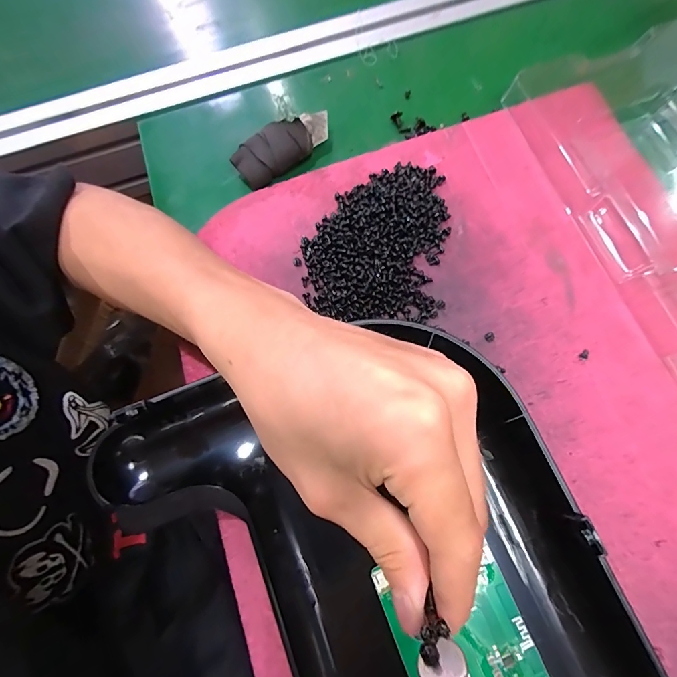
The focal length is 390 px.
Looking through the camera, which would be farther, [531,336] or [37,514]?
[37,514]

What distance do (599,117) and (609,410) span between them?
0.660 feet

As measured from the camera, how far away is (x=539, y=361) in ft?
0.753

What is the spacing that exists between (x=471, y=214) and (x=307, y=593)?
0.244 metres

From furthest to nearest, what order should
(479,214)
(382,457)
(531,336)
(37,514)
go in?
(37,514) > (479,214) > (531,336) > (382,457)

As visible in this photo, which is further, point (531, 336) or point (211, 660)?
point (211, 660)

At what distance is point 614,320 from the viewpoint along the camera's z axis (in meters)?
0.233

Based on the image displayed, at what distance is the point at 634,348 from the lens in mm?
228

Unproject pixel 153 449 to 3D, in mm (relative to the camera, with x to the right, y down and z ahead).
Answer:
(-100, 60, 211)

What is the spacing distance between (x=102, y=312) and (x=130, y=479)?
0.475ft

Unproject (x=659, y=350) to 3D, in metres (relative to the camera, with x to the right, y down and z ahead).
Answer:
(0.186, 0.007, 0.227)

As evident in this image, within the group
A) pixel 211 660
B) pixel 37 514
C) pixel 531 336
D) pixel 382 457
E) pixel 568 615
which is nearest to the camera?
pixel 382 457

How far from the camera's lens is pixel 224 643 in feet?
1.106

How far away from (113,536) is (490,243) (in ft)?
1.248

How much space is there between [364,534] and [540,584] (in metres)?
0.122

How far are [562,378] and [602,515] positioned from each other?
0.074m

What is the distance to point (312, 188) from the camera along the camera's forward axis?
269 mm

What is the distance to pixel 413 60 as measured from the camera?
30.4 centimetres

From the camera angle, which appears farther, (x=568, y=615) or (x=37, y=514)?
(x=37, y=514)

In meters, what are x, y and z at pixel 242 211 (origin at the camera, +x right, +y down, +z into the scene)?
(-0.066, -0.087, 0.269)

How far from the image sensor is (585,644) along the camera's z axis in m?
0.187

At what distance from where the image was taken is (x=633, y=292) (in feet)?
0.775

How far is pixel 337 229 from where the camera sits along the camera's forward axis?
0.813 ft
